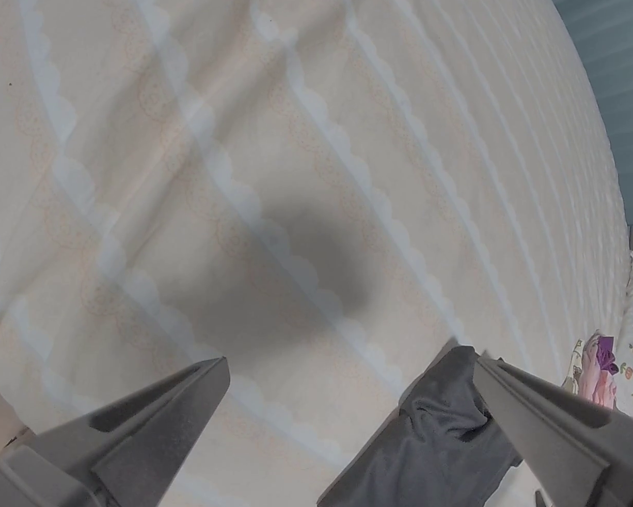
Say which is nearer to the lens: pixel (403, 290) or pixel (217, 90).
Pixel (217, 90)
Tell me how far into the scene pixel (158, 265) sits, measured from the camera. Measure in cm. Don't use digits.
Fourteen centimetres
hey which is further back, pixel (215, 366) or pixel (409, 310)
Pixel (409, 310)
How far is pixel (158, 265) to pixel (409, 310) (cm)? Don't use digits.
Eighteen centimetres
So how far is pixel (217, 90) from pixel (290, 325) (cm)? Don't use digits.
Fifteen centimetres
I'd like the distance from the camera to pixel (290, 325). Measure in cm. Don't use digits.
Seventeen centimetres
Can you measure pixel (403, 290) to pixel (164, 140) (cm)? Don't use digits.
Nineteen centimetres
